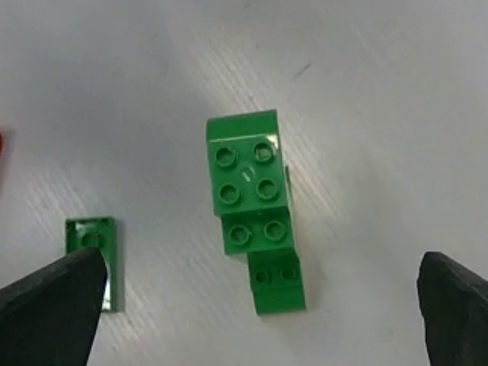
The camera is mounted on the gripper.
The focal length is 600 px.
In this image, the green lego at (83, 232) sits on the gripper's left.
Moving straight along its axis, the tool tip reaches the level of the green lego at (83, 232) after 15.1 cm.
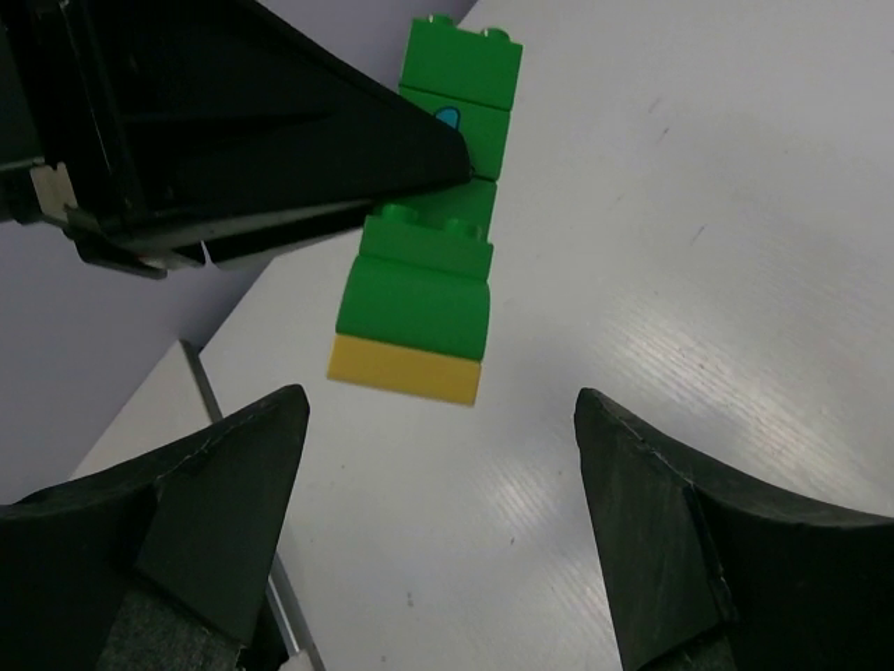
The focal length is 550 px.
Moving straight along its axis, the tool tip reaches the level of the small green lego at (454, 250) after 1.6 cm.
